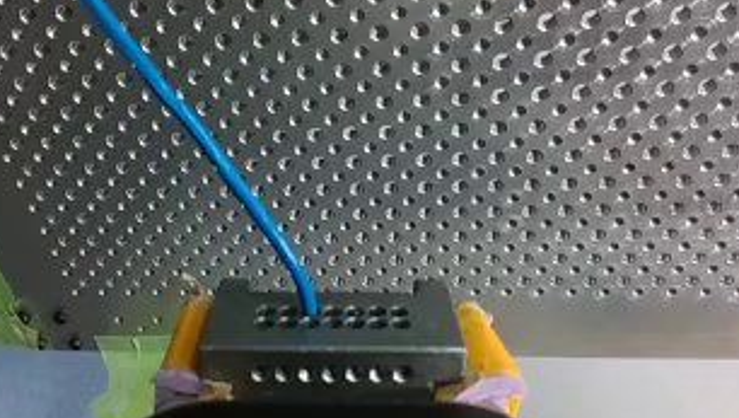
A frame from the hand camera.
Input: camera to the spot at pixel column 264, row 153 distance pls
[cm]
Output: 41.9 cm from the camera.
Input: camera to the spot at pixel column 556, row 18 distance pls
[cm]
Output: 35.5 cm from the camera.
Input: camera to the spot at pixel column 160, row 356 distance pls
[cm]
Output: 55.2 cm from the camera.
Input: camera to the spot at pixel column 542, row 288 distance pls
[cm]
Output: 47.9 cm from the camera.
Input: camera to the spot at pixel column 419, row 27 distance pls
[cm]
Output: 36.5 cm from the camera.
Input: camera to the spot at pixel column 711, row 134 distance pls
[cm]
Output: 39.7 cm from the camera.
